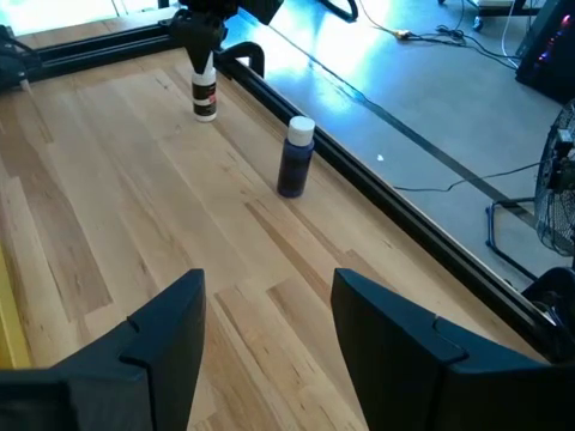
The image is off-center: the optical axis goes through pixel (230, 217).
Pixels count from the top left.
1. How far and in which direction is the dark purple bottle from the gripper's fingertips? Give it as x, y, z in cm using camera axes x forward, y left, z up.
(31.1, -5.4, 9.4)
